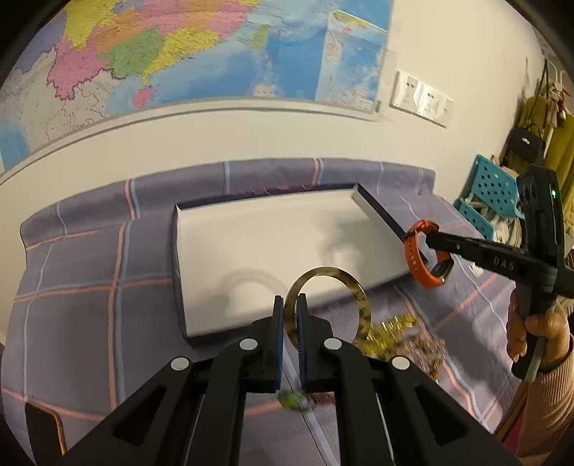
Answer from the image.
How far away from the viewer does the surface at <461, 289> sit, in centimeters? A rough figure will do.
26 centimeters.
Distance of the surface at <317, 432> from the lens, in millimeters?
134 millimeters.
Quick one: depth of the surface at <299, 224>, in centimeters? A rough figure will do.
31 centimeters.
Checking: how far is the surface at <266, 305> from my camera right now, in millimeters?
219 millimeters.
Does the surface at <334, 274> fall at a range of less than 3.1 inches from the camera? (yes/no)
No.
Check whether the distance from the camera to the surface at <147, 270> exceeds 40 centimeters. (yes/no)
No.
